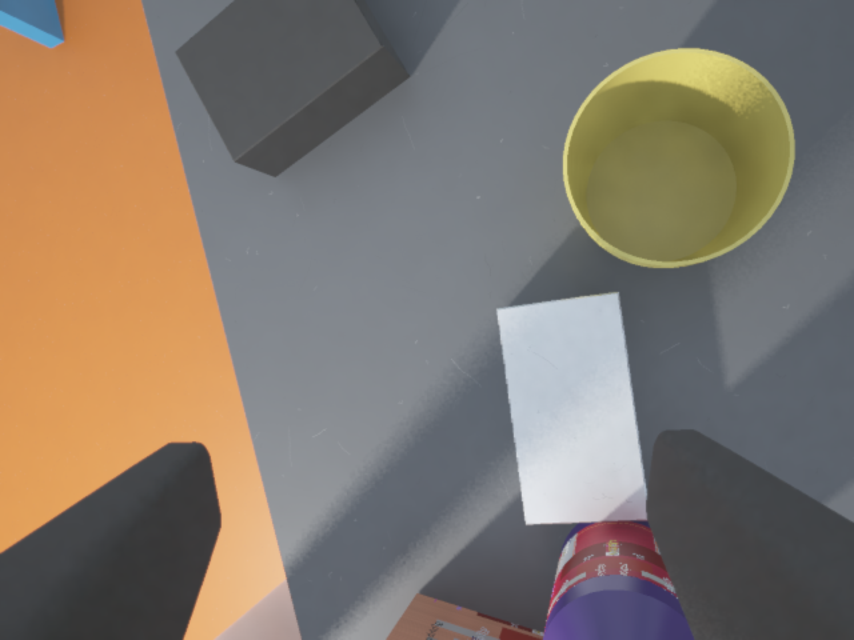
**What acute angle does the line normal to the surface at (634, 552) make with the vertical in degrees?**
90°.

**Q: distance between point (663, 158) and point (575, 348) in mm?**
105 millimetres.

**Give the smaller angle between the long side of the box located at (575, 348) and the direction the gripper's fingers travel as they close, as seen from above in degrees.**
84°.

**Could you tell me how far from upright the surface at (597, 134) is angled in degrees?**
5°.

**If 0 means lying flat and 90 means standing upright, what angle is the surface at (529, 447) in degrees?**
0°.

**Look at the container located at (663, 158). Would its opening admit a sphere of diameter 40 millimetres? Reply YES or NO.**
YES.

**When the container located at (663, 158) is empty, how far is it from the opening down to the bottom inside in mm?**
73 millimetres.

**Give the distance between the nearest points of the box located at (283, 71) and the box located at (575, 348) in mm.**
140 millimetres.

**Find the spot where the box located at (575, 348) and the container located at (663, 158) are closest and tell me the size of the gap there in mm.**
14 millimetres.

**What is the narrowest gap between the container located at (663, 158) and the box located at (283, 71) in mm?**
110 millimetres.

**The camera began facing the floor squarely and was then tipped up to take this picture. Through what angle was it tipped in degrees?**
17°.

